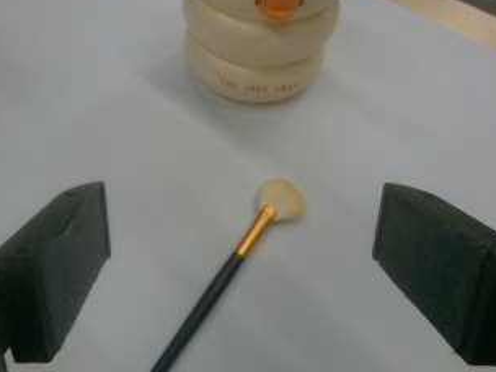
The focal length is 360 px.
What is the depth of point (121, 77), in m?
0.27
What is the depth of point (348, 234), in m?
0.20
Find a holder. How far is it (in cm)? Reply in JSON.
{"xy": [263, 43], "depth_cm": 20.8}
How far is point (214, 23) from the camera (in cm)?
21.1
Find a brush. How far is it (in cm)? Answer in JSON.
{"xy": [242, 245], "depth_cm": 19.1}
